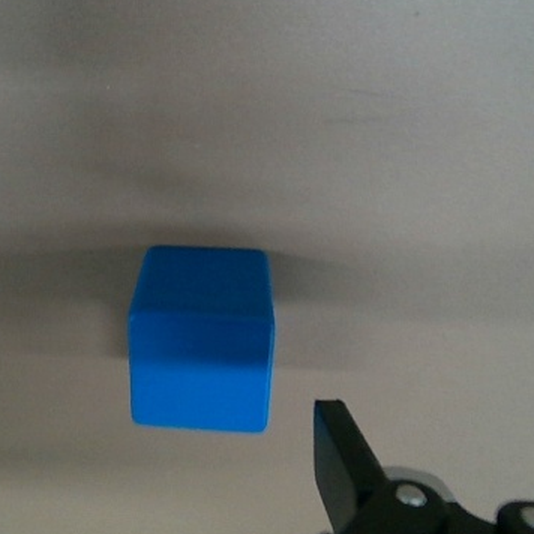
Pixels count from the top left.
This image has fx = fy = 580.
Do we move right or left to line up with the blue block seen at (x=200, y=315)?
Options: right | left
right
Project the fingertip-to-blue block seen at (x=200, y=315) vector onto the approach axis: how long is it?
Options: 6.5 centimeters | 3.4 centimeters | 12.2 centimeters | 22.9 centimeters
3.4 centimeters
